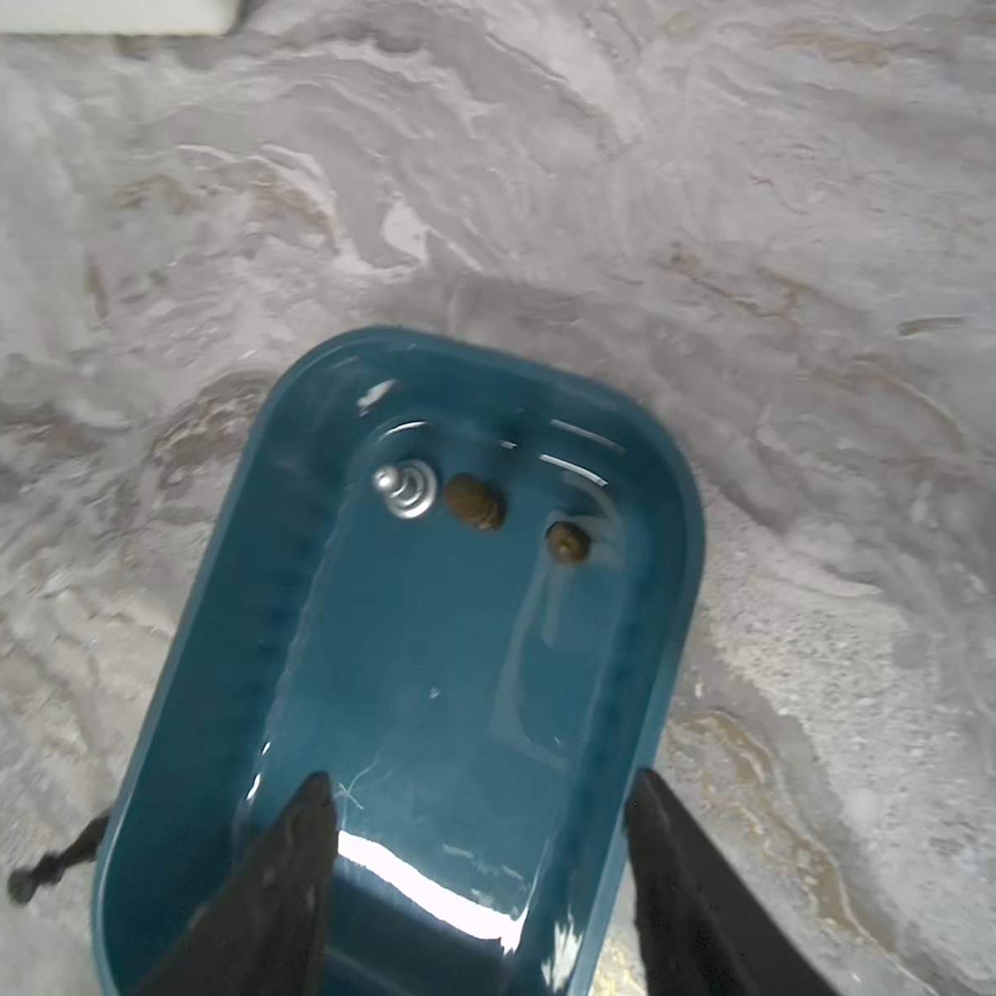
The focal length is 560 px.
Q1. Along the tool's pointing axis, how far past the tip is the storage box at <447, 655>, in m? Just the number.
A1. 0.123

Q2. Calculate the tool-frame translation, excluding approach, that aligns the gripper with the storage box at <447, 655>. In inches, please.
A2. 0.7 to the left; 3.2 down

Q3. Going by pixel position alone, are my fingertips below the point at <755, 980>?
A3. no

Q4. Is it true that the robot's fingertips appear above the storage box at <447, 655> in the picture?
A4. no

